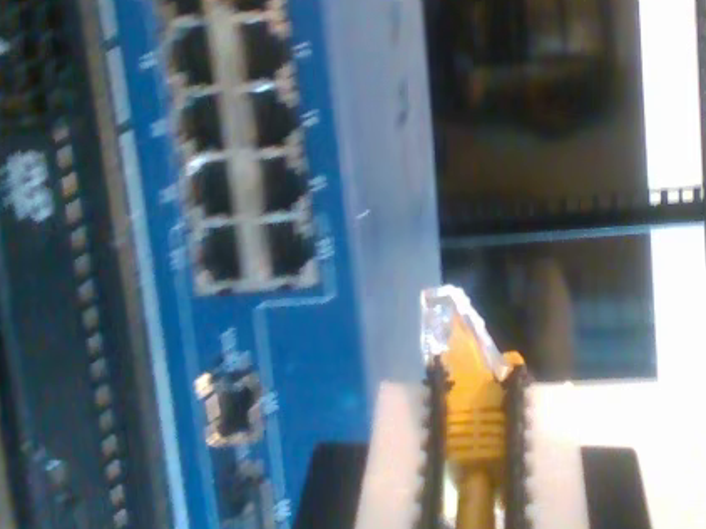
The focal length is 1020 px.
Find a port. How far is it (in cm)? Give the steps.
Location: (263, 47)
Endpoints: (261, 23), (269, 77)
Size in pixels = √((269 - 261)² + (77 - 23)²) = 55 px
Real size ≈ 1.1 cm
Distance from the camera = focal length · real size / size in pixels = 1020 · 1.1 / 55 = 20.4 cm
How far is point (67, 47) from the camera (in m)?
0.201
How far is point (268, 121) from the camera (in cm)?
21.4
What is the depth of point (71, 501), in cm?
21.6
